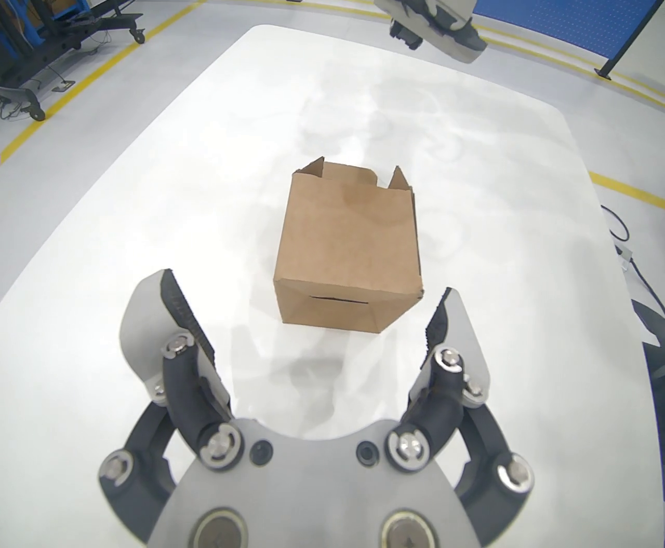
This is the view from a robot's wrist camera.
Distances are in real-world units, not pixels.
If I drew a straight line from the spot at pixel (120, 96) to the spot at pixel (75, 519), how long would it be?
~196.6cm
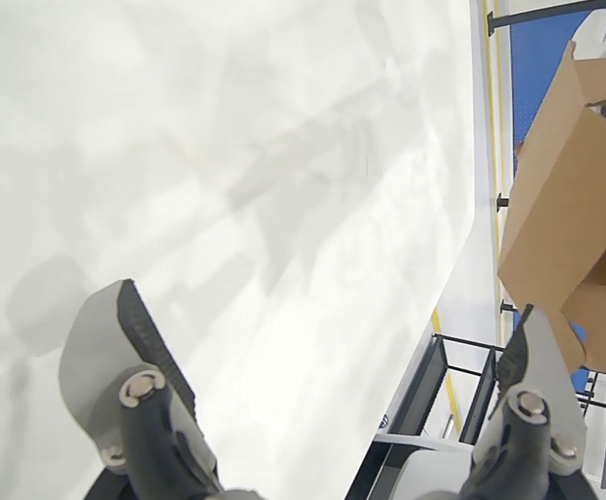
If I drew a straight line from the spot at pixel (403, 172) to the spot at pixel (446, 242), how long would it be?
~20.7cm
